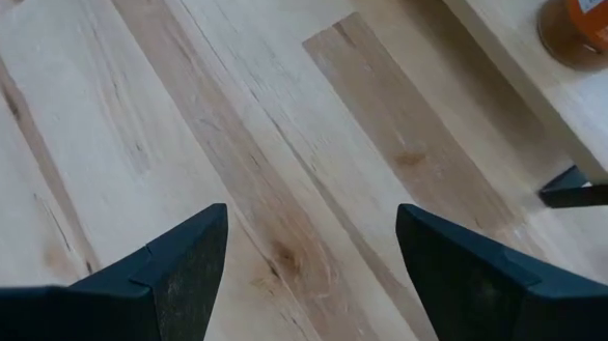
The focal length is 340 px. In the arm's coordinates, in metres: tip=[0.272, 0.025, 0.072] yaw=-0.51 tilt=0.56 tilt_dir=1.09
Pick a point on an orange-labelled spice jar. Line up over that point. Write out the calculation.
Orange-labelled spice jar: pixel (574, 11)
Where the gripper would land: (304, 221)
Gap right in the picture: about 0.115 m
Gap up in the picture: about 0.089 m
Picture right, in the arm's axes = (cos(yaw), sin(yaw)) = (cos(-0.51), sin(-0.51)) = (0.873, -0.488)
Picture up, in the arm's axes = (-sin(yaw), cos(yaw)) = (0.488, 0.873)
Move = gap right * picture right + gap up * picture up = 0.115 * (0.873, -0.488) + 0.089 * (0.488, 0.873) = (0.144, 0.022) m
Target = tip + move = (0.272, 0.025) + (0.144, 0.022) = (0.416, 0.047) m
Distance to move = sqrt(0.144^2 + 0.022^2) = 0.146 m
Lined up to begin with (within 0.02 m)? 0.146 >= 0.02, so no
